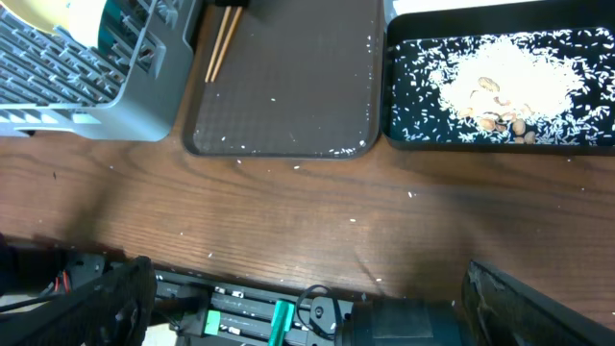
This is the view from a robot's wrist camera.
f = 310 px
[INFO] the black tray @ 445,32 forward distance from tips along the approach axis: 38 cm
[INFO] the black tray @ 445,32 horizontal offset from tool tip: Right: 19 cm
[INFO] depth at the dark brown serving tray @ 289,105: 45 cm
[INFO] the black tray @ 445,32 up/down from approach axis (gripper frame): Up: 7 cm
